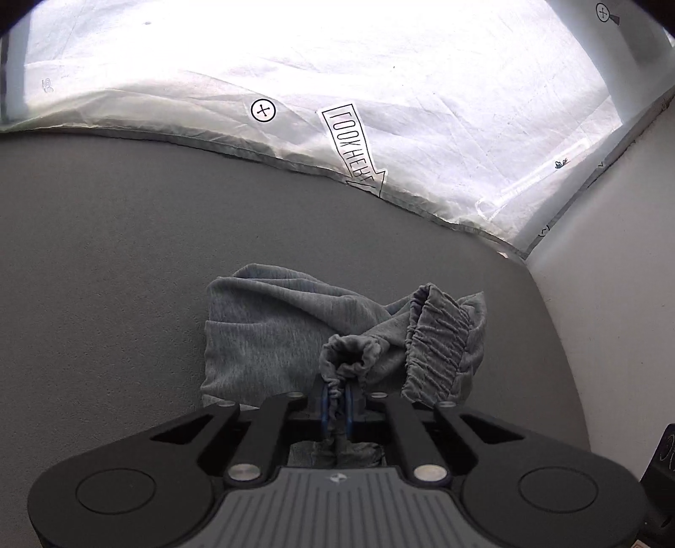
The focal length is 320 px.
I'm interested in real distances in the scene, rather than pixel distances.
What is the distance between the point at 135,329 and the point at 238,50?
280mm

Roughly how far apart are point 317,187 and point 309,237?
0.09 m

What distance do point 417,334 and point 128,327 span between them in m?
0.18

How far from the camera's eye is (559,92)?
0.834 ft

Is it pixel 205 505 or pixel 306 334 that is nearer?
pixel 205 505

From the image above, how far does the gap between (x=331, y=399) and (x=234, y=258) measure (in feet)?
0.52

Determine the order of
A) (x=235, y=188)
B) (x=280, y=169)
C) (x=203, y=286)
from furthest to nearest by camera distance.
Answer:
(x=280, y=169)
(x=235, y=188)
(x=203, y=286)

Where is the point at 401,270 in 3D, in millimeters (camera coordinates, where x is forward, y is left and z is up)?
(332, -69, 40)

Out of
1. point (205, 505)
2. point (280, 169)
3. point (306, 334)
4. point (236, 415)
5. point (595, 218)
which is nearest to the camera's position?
point (205, 505)

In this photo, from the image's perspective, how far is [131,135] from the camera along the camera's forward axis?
10.00 inches

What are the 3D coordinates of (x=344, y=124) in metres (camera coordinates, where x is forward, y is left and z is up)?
(0.325, -0.009, 0.214)

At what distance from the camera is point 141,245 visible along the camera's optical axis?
20.8 centimetres

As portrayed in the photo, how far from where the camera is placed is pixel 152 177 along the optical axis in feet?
0.81

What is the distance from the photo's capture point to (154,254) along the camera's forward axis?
0.21 m

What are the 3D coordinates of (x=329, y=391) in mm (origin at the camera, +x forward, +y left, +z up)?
(136, 3, -37)

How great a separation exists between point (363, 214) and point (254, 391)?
0.26 metres

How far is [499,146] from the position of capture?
347 mm

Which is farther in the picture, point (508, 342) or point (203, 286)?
point (508, 342)

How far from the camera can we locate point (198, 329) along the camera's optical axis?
19.8 cm

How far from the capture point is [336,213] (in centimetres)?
33.4

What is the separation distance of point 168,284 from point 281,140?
8.66 inches

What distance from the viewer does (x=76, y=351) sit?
0.479 feet

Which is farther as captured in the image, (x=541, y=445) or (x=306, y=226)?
(x=306, y=226)
